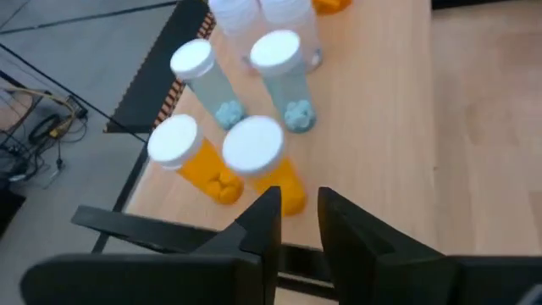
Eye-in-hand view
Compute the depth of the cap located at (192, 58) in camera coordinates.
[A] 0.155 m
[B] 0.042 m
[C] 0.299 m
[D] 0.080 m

[A] 0.155 m

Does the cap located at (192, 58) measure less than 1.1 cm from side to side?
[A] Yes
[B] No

[B] No

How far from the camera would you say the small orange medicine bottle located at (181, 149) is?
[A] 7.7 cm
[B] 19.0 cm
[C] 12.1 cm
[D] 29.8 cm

[C] 12.1 cm

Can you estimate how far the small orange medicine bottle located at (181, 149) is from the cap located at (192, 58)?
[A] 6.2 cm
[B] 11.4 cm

[A] 6.2 cm

